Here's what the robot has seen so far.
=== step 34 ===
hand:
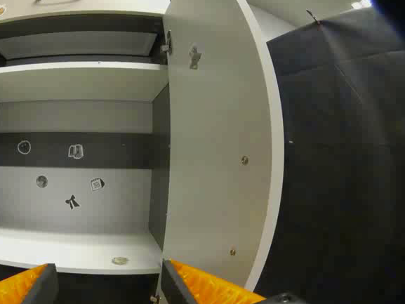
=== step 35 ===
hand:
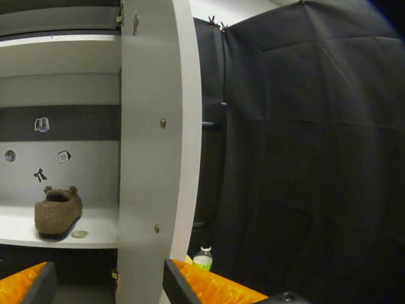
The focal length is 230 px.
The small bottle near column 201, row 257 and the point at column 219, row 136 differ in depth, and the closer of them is the small bottle near column 201, row 257.
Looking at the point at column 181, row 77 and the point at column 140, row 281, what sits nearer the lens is the point at column 181, row 77.
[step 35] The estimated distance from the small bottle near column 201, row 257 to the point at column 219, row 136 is 744 millimeters.
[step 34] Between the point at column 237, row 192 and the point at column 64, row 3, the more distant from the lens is the point at column 64, row 3.
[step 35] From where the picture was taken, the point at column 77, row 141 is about 589 millimeters away.
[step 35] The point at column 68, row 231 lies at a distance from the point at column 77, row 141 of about 323 millimeters.
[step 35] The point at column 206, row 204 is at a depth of 1225 millimeters.
